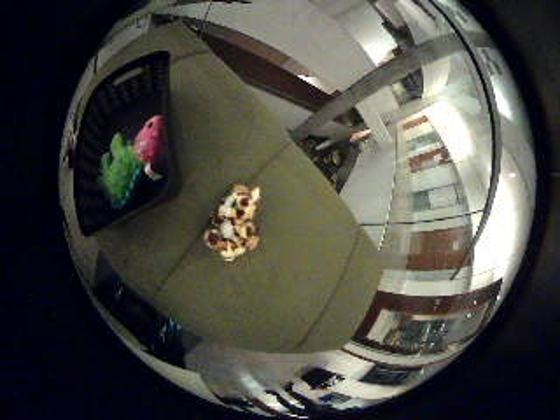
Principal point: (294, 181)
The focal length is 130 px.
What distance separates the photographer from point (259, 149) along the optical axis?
0.407 m

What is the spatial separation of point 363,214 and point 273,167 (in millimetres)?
2819

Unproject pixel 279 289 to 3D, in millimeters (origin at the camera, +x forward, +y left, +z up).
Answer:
(334, 55, -349)

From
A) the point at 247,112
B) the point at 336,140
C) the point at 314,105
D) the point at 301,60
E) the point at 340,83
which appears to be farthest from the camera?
the point at 336,140

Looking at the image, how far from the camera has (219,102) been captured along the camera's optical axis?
1.143ft

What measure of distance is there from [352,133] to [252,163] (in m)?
6.324

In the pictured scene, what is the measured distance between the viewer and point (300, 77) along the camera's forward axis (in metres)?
4.431

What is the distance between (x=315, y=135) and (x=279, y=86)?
8.489ft

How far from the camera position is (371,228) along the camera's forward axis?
2173mm

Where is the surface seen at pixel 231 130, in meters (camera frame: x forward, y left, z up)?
(0.361, 0.197, 0.148)

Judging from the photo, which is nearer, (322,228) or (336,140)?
(322,228)

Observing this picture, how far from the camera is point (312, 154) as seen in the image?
5.577 meters

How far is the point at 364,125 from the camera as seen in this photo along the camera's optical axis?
17.083 ft

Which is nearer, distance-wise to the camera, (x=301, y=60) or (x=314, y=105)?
(x=301, y=60)

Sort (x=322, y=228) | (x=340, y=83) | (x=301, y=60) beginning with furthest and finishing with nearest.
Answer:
(x=340, y=83) > (x=301, y=60) > (x=322, y=228)

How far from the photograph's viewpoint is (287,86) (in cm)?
414.5

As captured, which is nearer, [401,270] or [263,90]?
[401,270]

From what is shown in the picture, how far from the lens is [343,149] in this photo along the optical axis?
567.8 cm

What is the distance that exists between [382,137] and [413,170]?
72.43 inches

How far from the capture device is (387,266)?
1.566 meters

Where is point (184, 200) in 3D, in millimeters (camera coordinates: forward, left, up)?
(253, 270, -51)

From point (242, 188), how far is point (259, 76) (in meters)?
4.827

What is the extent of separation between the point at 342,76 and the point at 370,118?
5.751 ft
